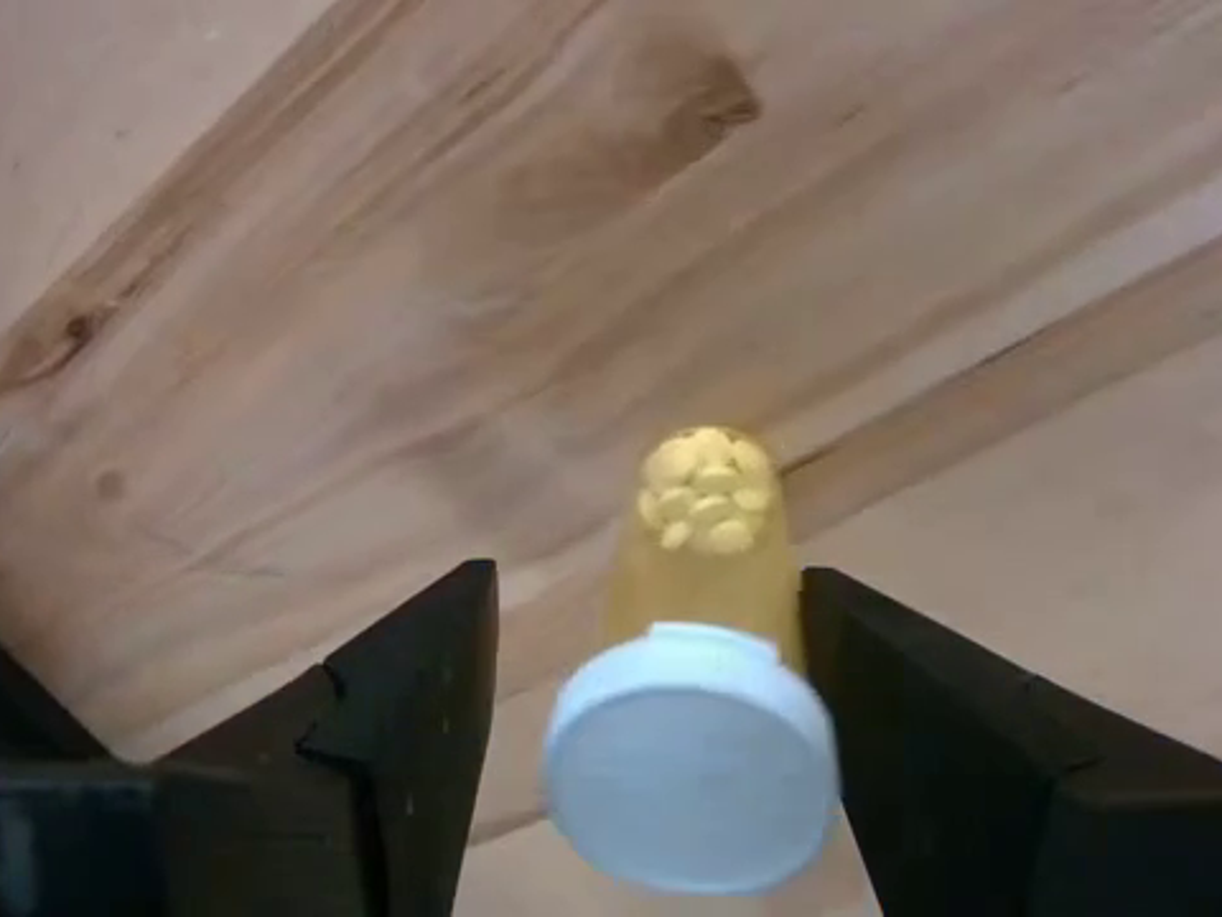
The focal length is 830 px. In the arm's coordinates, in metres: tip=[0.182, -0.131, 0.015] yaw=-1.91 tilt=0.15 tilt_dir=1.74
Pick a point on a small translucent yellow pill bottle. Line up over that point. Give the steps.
Small translucent yellow pill bottle: pixel (698, 574)
Spot straight below the gripper: (660, 609)
Offset right in the picture ≈ 0.004 m
Offset up in the picture ≈ 0.014 m
Picture right, in the arm's axes = (cos(yaw), sin(yaw)) = (cos(-1.91), sin(-1.91)) = (-0.333, -0.943)
Picture up, in the arm's axes = (-sin(yaw), cos(yaw)) = (0.943, -0.333)
Move = offset right · picture right + offset up · picture up = 0.004 · (-0.333, -0.943) + 0.014 · (0.943, -0.333) = (0.012, -0.008) m
Goal = tip + move = (0.182, -0.131) + (0.012, -0.008) = (0.194, -0.139) m
Length of the move = √(0.012² + (-0.008)²) = 0.014 m
Already lined up (within 0.02 m)? 0.014 < 0.02, so yes
